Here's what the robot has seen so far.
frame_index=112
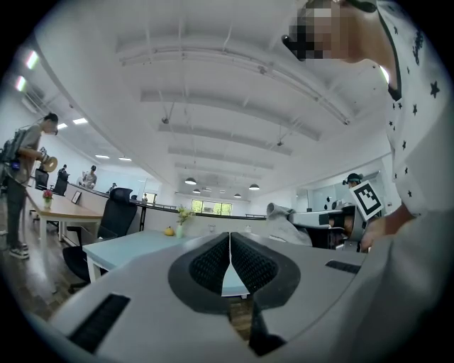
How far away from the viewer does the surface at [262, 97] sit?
around 215cm

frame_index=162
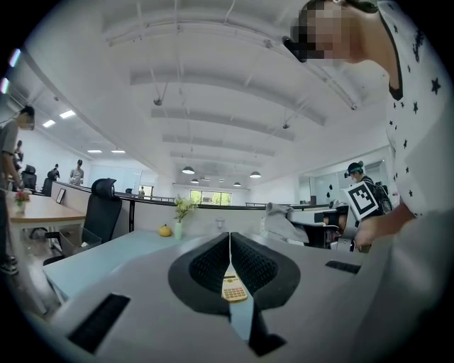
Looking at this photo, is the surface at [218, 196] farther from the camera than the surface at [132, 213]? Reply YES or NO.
YES

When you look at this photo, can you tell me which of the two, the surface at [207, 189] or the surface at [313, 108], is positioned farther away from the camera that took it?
the surface at [207, 189]

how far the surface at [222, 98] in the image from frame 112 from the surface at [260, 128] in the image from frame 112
around 156cm

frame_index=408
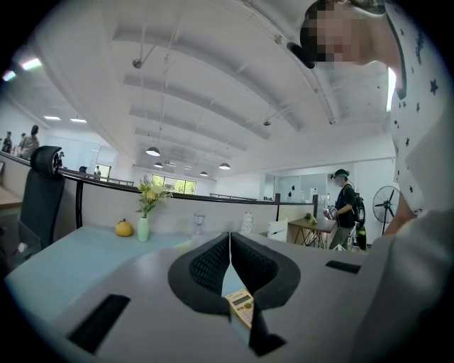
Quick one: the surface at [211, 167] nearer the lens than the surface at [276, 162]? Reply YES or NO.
NO

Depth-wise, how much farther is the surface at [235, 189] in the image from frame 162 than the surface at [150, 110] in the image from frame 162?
around 332cm

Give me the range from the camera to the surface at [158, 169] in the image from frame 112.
around 403cm

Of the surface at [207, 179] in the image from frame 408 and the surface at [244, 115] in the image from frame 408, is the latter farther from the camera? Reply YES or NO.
NO

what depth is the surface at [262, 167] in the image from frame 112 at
around 529cm

